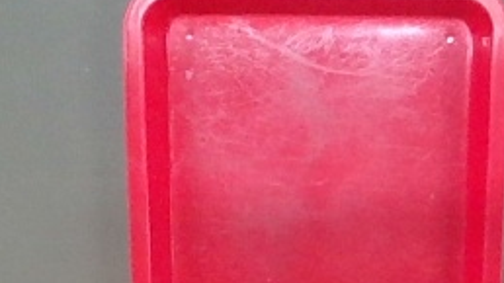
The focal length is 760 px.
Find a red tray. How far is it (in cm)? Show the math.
Pixel: (317, 121)
Edges: (131, 208), (503, 208)
Size in pixels = 503 - 131 = 372 px
True size ≈ 26.5 cm
Distance from the camera = focal length · true size / size in pixels = 760 · 26.5 / 372 = 54.1 cm
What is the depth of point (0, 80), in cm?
55.3
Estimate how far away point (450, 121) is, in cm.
55.3
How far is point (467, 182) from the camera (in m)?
0.559
